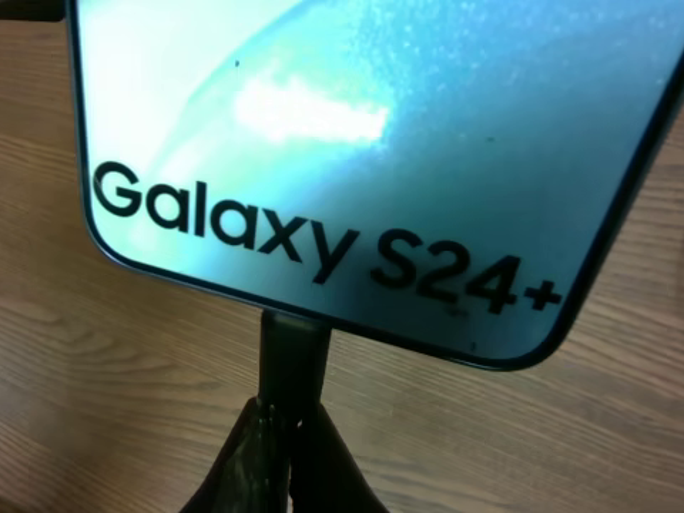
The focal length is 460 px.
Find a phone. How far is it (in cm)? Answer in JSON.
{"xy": [366, 158], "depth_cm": 5.7}
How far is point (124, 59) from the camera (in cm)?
6.1
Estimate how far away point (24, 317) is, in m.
0.472
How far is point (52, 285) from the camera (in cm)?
46.8
